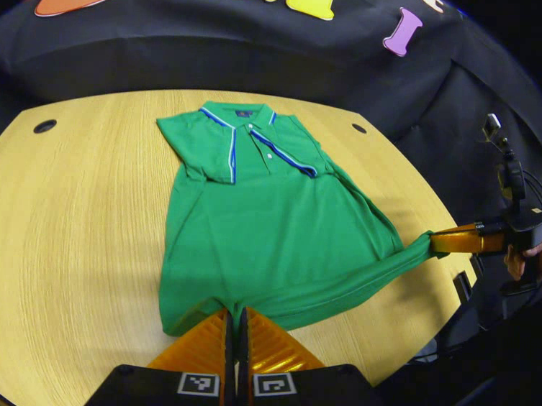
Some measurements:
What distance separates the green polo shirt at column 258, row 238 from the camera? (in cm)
26.6cm.

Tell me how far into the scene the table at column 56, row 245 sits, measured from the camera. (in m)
0.170m.

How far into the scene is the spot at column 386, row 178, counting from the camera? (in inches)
19.5in.

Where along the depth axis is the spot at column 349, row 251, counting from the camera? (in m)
0.296m.

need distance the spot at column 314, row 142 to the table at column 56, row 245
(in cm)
48.3cm.

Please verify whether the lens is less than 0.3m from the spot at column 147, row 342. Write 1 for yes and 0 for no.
1

